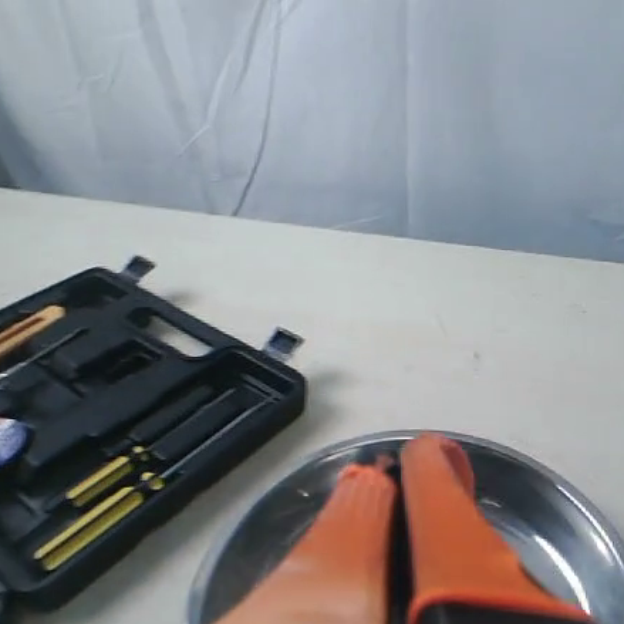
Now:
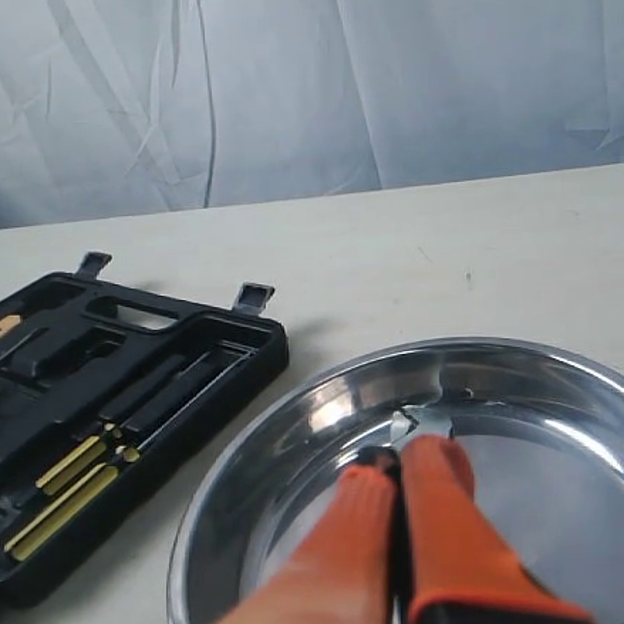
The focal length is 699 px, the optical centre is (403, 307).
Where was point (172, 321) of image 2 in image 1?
[204, 349]
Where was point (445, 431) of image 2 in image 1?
hidden
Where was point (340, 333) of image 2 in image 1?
[353, 389]
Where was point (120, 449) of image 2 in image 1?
[146, 476]
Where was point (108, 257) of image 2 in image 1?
[152, 265]
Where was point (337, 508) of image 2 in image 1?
on the gripper
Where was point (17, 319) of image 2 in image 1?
[59, 311]
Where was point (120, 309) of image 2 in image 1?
[156, 320]
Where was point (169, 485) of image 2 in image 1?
[183, 514]
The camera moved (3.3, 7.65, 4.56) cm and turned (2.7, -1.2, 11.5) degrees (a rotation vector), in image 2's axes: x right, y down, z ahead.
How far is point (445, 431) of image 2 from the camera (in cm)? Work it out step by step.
In image 1: hidden, so can't triangulate
Estimated depth ≈ 37.6 cm
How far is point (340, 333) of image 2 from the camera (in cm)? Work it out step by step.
In image 1: (353, 389)
Lens distortion: small
Without the rotation = (353, 389) rotated by (-2.7, 1.2, -11.5) degrees = (388, 429)
Parallax in y = 429 - 333 = 96 px
Pixels from centre = 429 - 307 = 122 px
Depth = (focal length · move down - pixels from centre · move ahead) / parallax = (699 · 7.65 - 122 · 4.56) / 96 = (5347.35 - 556.32) / 96 = 4791.03 / 96 = 49.9 cm
